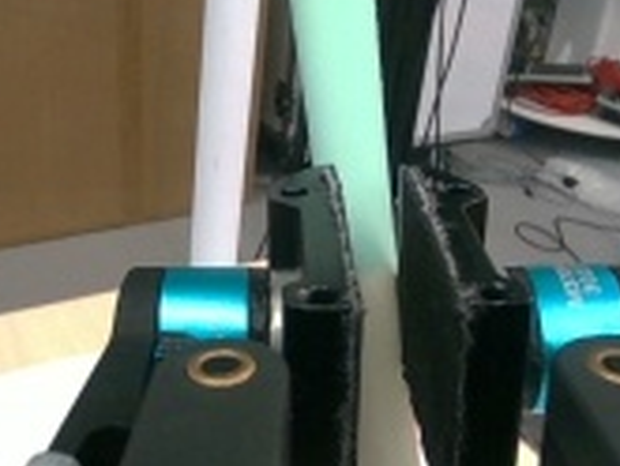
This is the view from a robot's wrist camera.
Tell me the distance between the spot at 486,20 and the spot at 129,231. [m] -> 1.26 m.
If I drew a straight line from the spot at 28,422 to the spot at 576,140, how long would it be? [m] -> 2.75 m.
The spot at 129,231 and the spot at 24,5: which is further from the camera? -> The spot at 129,231.
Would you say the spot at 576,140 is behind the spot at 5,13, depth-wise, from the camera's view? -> Yes.
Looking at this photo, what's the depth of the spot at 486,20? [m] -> 2.49 m.
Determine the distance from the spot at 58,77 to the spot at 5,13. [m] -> 0.18 m.
